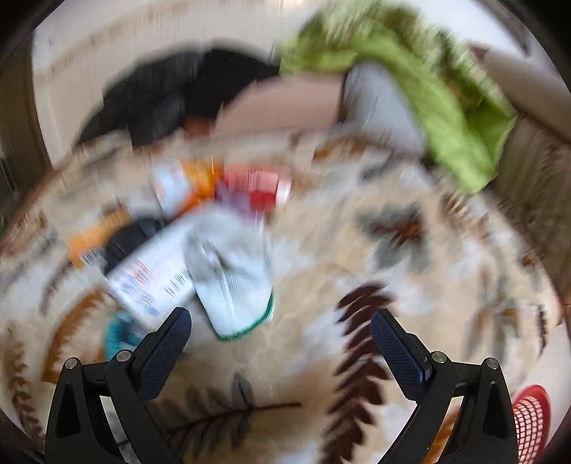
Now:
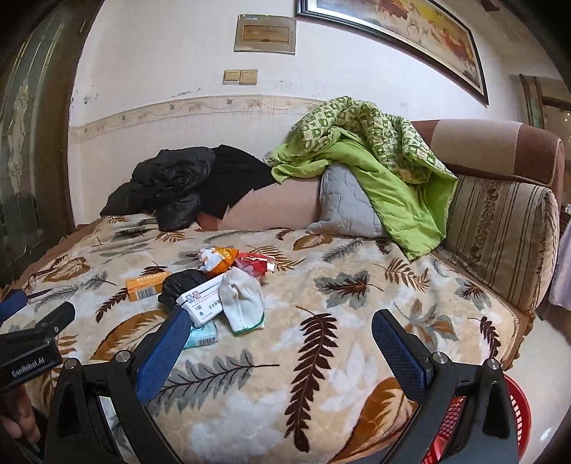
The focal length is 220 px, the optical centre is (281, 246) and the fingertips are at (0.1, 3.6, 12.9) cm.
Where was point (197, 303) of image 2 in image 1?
[144, 291]
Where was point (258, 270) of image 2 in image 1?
[261, 201]
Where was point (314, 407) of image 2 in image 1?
out of view
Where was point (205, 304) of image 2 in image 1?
[159, 288]
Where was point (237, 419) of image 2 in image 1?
out of view
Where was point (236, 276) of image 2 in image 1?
[214, 227]
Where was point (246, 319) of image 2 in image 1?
[239, 311]
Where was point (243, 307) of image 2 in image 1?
[233, 285]
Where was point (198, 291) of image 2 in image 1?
[146, 265]
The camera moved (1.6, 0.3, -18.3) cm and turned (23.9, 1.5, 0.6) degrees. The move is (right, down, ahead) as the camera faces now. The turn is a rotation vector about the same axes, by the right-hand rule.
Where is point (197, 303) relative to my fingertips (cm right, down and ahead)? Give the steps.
Match in image 1: (144, 291)
Lens distortion: large, but it has little effect on this depth
With the camera's turn undone = (144, 291) rotated by (-23.9, -1.5, -0.6) degrees = (107, 407)
Parallax in y = 407 − 303 = 104 px
Pixels from centre = 407 − 246 = 161 px
Depth = (focal length × move down − pixels from centre × move ahead) / parallax = (220 × 0.3 − 161 × (-18.3)) / 104 = (66 − (-2946.3)) / 104 = 3012.3 / 104 = 29.0 cm
Right of the camera ≈ -11.9 cm
Down from the camera ≈ 8.1 cm
Offset = (right, down, depth) − fingertips = (-11.9, 8.1, 29.0) − (0.1, 3.6, 12.9) = (-12.0, 4.5, 16.1) cm
Between the fingers? no
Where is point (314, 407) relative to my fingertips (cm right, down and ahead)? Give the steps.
Match in image 1: out of view, so can't triangulate
Estimated depth ≈ 20.1 cm
Right of the camera ≈ 3.7 cm
Down from the camera ≈ 18.5 cm
Offset = (right, down, depth) − fingertips = (3.7, 18.5, 20.1) − (0.1, 3.6, 12.9) = (3.6, 14.9, 7.2) cm
Between the fingers? no
